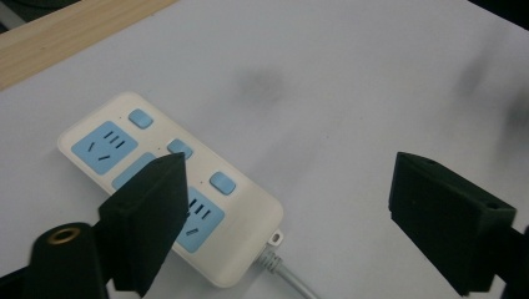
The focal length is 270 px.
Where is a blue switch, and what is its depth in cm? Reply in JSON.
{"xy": [222, 183], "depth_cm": 19.8}
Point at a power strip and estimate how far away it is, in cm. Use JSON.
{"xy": [125, 135], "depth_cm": 20.4}
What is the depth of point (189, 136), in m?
0.214
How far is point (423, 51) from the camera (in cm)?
35.7
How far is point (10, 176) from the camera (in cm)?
20.6
